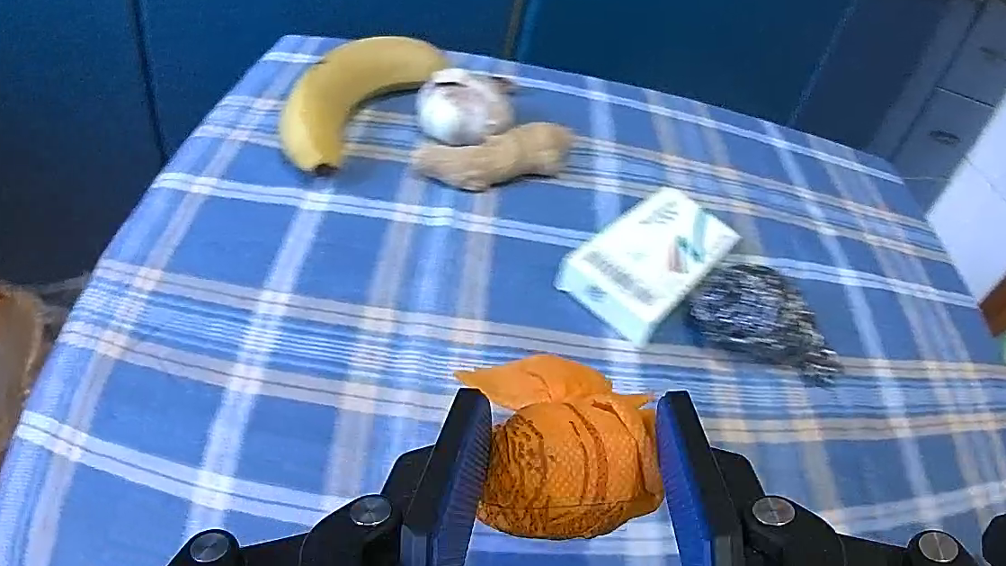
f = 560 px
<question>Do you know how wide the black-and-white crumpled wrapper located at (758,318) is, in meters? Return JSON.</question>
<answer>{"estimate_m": 0.041}</answer>
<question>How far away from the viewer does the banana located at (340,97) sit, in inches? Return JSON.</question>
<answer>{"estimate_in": 11.2}</answer>
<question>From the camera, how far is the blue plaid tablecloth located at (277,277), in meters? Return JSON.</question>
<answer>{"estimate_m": 0.219}</answer>
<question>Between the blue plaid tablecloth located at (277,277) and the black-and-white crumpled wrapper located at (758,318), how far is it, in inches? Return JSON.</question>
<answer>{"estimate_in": 8.3}</answer>
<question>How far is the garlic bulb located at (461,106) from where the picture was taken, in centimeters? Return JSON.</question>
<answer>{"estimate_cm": 29.6}</answer>
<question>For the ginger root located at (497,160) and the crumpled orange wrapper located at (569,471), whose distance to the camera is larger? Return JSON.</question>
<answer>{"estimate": "ginger root"}</answer>
